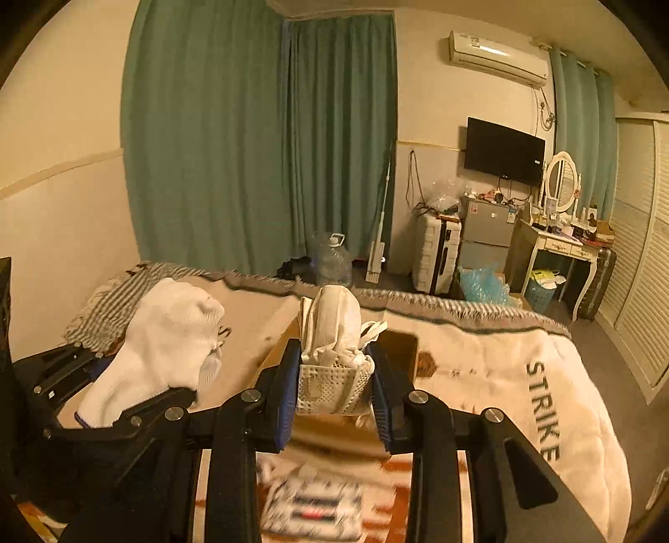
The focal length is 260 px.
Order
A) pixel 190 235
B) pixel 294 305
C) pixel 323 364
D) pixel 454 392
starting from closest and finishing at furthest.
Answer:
pixel 323 364, pixel 454 392, pixel 294 305, pixel 190 235

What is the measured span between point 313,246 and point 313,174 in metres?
0.62

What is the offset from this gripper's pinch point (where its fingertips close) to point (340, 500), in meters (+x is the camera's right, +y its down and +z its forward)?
(0.007, 0.219, 0.088)

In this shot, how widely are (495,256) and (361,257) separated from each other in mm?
1155

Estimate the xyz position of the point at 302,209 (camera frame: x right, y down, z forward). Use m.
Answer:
(-0.281, -0.629, 2.208)

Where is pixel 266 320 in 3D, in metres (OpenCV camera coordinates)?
(-0.156, 0.093, 0.576)

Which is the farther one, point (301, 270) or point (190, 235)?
point (301, 270)

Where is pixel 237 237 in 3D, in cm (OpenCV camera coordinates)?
(-60.7, -27.2, 152.8)

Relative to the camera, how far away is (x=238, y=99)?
121.3 cm

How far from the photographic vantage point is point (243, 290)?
678 mm

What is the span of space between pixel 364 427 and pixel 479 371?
302mm

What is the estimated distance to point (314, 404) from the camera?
0.10 m

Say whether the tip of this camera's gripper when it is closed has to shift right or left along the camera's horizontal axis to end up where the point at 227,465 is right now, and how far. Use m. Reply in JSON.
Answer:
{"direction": "left", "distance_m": 0.027}

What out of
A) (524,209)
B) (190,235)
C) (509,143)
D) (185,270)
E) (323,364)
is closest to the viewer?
(323,364)

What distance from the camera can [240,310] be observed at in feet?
2.01

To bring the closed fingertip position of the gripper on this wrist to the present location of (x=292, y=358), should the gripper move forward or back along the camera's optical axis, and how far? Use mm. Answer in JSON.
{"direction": "back", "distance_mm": 32}

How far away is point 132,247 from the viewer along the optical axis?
0.74 metres

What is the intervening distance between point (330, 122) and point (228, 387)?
2060mm

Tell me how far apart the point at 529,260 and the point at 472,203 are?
0.65 m

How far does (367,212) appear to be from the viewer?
213.2cm

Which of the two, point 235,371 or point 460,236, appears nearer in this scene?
point 235,371

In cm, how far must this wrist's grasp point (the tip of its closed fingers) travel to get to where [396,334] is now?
29.9

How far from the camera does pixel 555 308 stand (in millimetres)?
1610

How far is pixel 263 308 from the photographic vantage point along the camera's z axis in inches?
24.24

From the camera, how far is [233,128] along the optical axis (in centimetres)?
125.6

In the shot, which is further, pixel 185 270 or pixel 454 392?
pixel 185 270

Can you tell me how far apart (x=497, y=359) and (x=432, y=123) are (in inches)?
72.72
